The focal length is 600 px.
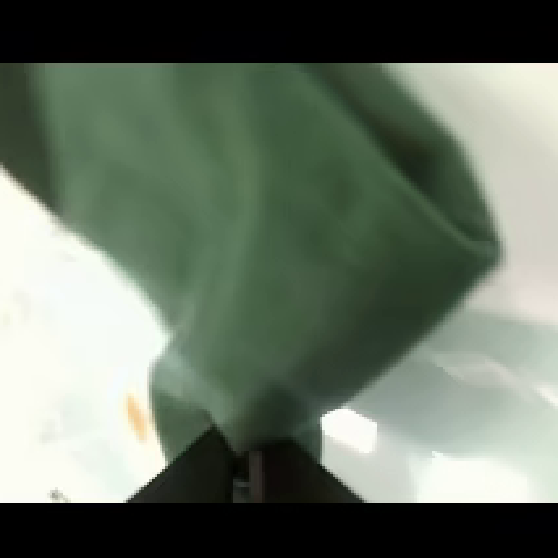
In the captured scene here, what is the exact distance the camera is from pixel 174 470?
0.143 m

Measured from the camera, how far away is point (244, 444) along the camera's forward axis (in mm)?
172

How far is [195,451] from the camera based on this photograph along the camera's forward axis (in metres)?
0.156

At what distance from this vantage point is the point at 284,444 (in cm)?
16.2

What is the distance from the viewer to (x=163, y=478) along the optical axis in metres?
0.139

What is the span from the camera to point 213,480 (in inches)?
5.46

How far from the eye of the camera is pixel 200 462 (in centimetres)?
14.8
